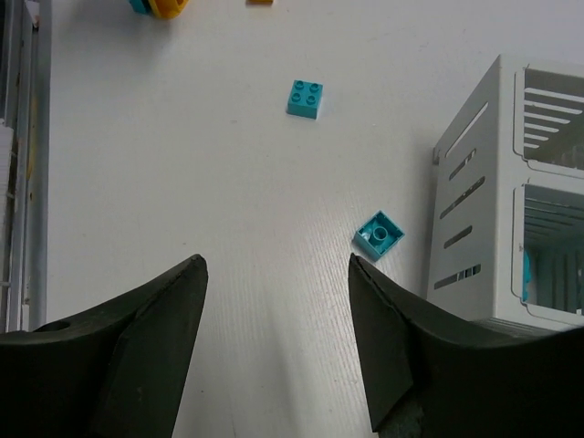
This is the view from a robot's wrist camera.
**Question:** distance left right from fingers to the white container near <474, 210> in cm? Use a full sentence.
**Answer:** The lateral move that lines the hand up with the white container near <474, 210> is 13.1 centimeters to the right.

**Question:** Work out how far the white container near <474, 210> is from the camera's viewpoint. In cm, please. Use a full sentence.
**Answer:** The z-distance from the camera to the white container near <474, 210> is 24.4 centimeters.

